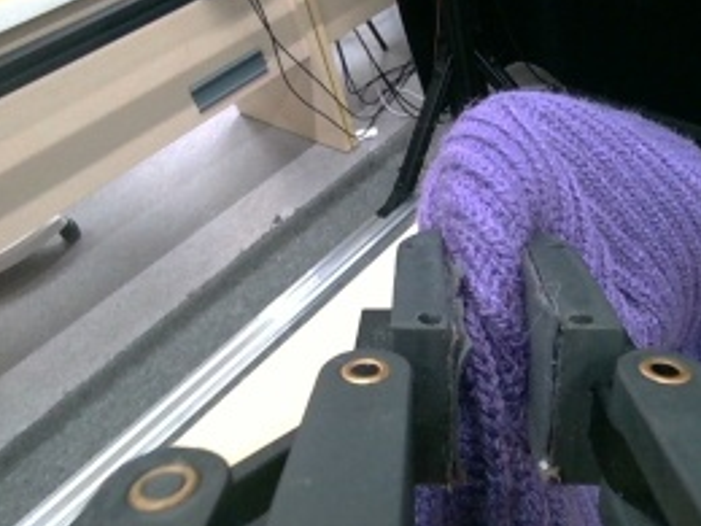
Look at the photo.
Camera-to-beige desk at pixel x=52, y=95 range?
about 1186 millimeters
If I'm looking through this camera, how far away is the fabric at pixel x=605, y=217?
about 120 millimeters
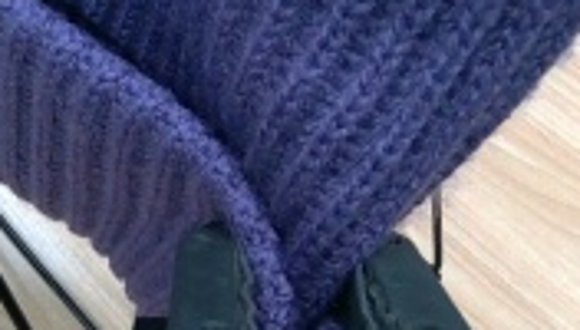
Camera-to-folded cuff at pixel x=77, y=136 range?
about 98 millimeters
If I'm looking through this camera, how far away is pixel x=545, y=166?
about 352 millimeters
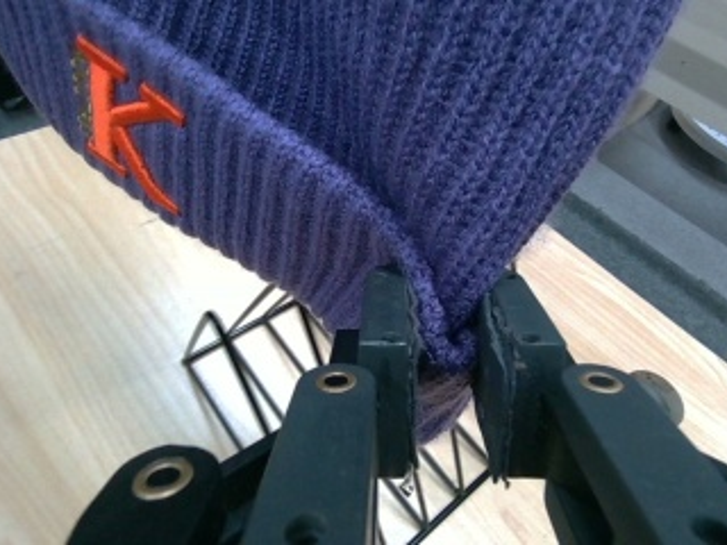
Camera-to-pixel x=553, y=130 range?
about 66 millimeters
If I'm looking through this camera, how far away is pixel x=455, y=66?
about 69 millimeters
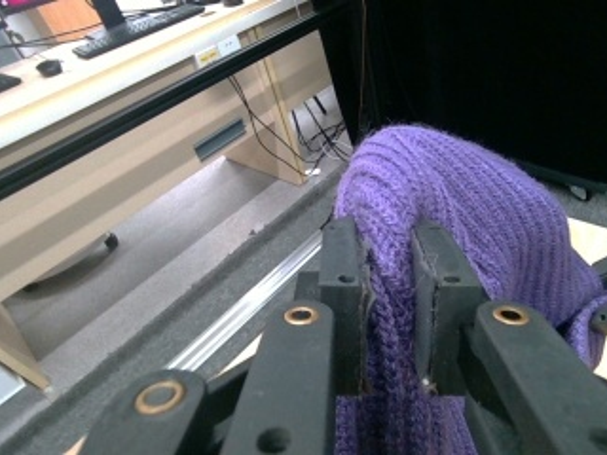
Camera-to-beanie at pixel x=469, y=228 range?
about 125 millimeters
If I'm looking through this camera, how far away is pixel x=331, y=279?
about 79 millimeters
